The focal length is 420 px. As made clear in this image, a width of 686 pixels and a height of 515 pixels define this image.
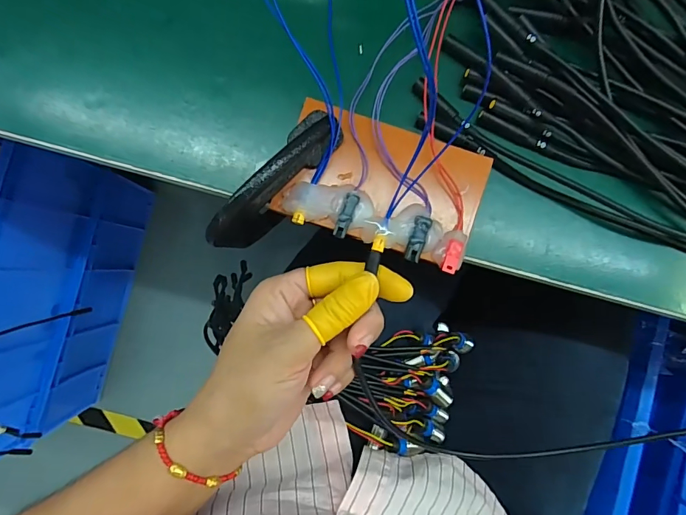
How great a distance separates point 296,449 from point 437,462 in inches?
4.79

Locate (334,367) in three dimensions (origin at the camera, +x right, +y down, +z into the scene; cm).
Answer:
(-0.5, 6.5, 24.8)

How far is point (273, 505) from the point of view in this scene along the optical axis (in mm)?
301

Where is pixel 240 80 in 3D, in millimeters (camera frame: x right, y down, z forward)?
(-64, -110, 264)

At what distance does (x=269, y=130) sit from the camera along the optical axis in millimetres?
261

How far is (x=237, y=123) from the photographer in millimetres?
264

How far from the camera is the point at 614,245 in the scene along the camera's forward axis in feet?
0.876

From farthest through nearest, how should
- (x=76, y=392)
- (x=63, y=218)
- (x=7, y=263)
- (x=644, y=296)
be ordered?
1. (x=76, y=392)
2. (x=63, y=218)
3. (x=7, y=263)
4. (x=644, y=296)

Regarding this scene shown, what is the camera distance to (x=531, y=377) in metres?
0.408

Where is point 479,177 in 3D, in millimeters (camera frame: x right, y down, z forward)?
(82, -48, 255)

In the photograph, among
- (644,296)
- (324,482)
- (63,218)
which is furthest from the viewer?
(63,218)

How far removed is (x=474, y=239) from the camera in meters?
0.267

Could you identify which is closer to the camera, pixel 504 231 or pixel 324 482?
pixel 504 231

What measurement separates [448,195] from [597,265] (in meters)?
0.106

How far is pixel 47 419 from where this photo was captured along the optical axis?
0.762 metres

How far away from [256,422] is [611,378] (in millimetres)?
356

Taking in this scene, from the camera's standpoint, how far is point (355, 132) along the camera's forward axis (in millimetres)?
255

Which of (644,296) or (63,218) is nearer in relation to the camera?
(644,296)

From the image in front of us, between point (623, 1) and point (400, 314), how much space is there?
0.891ft

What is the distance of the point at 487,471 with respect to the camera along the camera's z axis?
1.233 ft

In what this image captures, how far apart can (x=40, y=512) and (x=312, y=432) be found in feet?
0.622

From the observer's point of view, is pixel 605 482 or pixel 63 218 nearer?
pixel 605 482

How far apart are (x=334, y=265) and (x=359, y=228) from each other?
0.093 feet
